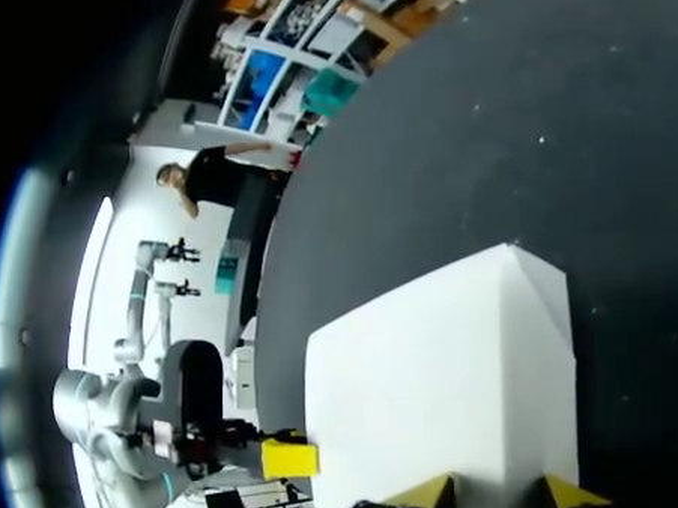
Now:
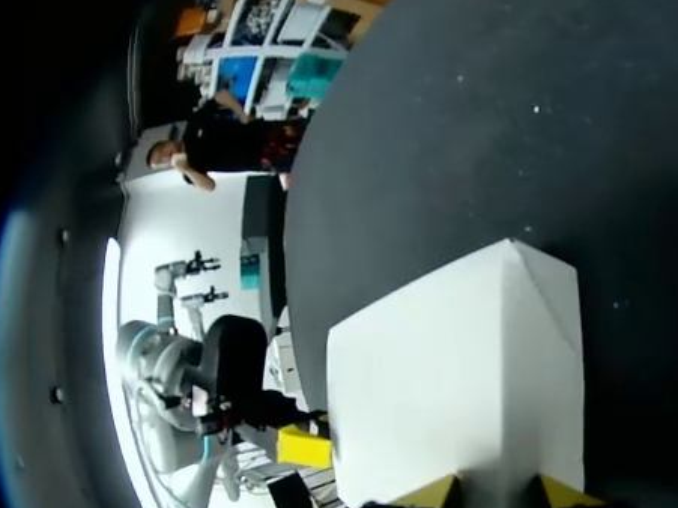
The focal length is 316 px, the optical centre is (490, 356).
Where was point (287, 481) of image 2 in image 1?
[225, 497]
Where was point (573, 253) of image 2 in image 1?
[562, 265]
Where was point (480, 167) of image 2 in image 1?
[481, 186]
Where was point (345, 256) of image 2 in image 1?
[328, 263]
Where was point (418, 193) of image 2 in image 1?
[416, 206]
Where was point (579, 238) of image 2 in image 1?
[566, 252]
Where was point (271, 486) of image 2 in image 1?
[208, 497]
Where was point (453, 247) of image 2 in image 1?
[441, 257]
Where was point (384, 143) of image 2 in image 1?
[391, 159]
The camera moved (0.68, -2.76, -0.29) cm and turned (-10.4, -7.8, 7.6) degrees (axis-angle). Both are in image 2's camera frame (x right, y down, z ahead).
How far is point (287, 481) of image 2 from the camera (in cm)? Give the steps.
Match in image 1: (225, 497)
Lens distortion: too large to triangulate
Depth by eye ≈ 159.2 cm
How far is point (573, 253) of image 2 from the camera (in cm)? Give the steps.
Match in image 1: (562, 265)
Lens distortion: too large to triangulate
Depth by eye ≈ 12.9 cm
